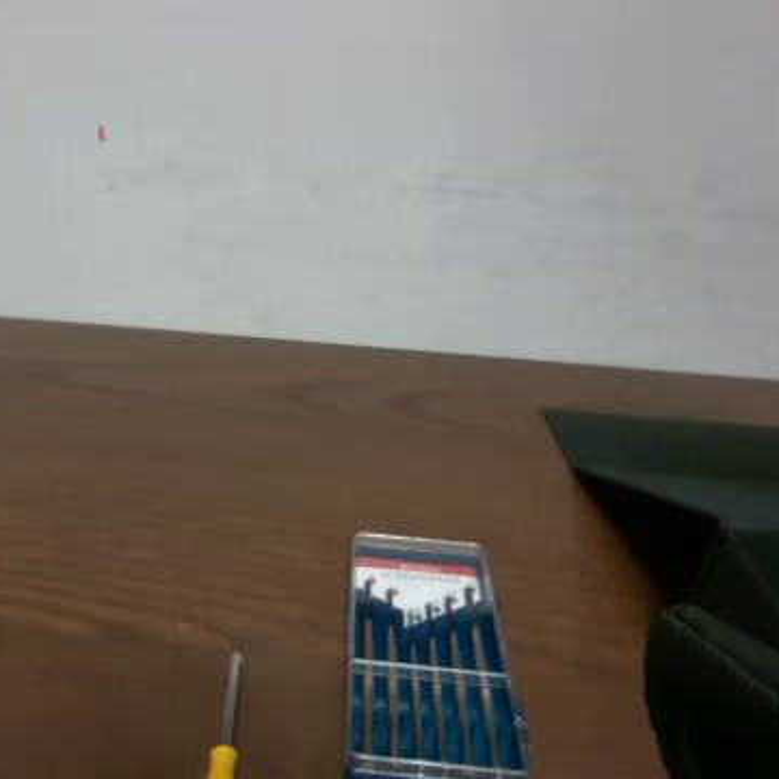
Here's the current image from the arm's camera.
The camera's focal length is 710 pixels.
pre-approach TCP alignment for the blue screwdriver-set case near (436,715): 52 mm to the right, 168 mm down
approach-axis distance from fingertips to the blue screwdriver-set case: 124 mm
